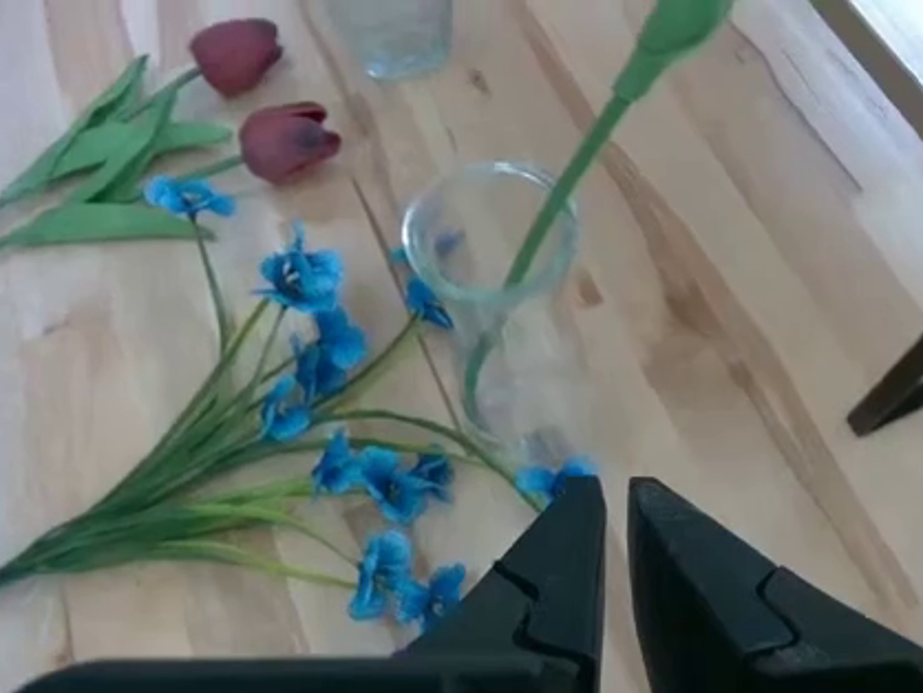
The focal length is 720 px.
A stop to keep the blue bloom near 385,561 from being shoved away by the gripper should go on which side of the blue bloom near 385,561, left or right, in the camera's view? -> Left
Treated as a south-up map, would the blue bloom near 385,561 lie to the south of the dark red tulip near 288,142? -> No
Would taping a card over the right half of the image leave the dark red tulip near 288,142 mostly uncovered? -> Yes
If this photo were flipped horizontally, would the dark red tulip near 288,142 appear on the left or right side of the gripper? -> Right
